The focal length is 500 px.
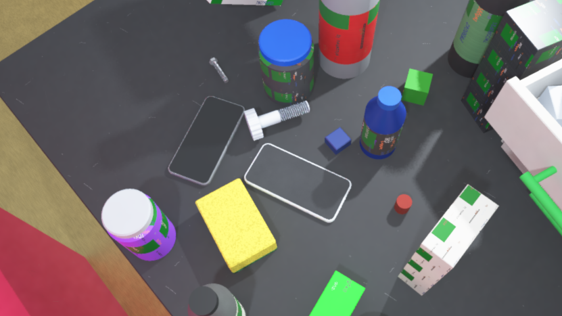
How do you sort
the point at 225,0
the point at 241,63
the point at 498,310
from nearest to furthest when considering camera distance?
the point at 498,310
the point at 225,0
the point at 241,63

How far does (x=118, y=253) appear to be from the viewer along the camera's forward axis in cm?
158.2

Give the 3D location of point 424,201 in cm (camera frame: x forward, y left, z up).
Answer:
(72.9, -21.1, -6.4)

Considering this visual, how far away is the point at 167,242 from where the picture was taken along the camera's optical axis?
2.270 ft

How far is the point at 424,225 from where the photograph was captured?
0.713 metres

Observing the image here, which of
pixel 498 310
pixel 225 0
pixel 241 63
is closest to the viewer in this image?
pixel 498 310

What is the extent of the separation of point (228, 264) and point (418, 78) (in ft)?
1.330

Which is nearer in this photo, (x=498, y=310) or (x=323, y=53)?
(x=498, y=310)

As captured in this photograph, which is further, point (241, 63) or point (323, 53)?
point (241, 63)

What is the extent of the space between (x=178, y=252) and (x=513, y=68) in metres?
0.520

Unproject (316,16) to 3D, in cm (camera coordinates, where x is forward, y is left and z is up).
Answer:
(88.7, -6.4, 25.3)

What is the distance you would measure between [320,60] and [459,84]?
23.1 cm

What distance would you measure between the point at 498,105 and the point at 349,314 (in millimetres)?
309

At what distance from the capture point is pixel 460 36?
2.495ft

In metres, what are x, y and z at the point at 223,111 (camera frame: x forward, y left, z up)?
(0.805, 0.093, 0.075)

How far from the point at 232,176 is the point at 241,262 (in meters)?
0.146

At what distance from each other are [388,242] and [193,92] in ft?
1.310

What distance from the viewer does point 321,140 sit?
2.563 ft

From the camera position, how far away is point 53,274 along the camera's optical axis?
113.2 centimetres

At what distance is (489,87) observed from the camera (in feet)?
2.314

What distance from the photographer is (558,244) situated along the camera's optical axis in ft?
2.264

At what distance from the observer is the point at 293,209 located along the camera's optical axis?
73.6 cm
